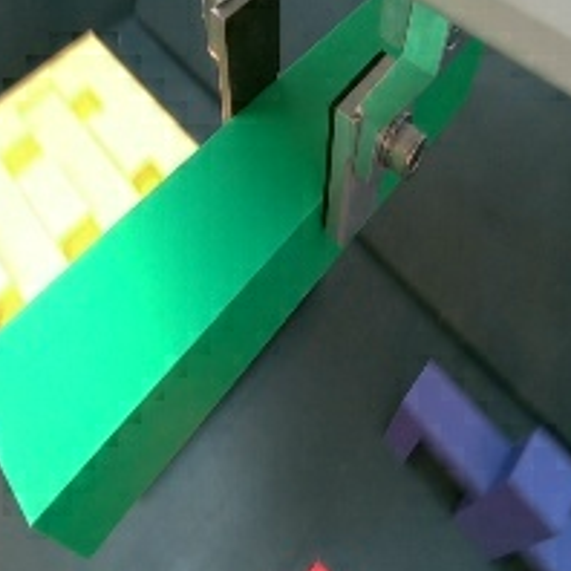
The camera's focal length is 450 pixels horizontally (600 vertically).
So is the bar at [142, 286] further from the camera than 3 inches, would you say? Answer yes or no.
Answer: Yes.
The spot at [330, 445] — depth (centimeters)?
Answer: About 35.5 centimeters.
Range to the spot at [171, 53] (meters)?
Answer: About 0.526 meters.
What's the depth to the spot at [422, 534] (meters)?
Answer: About 0.331 meters.
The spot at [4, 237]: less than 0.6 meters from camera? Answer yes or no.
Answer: Yes.
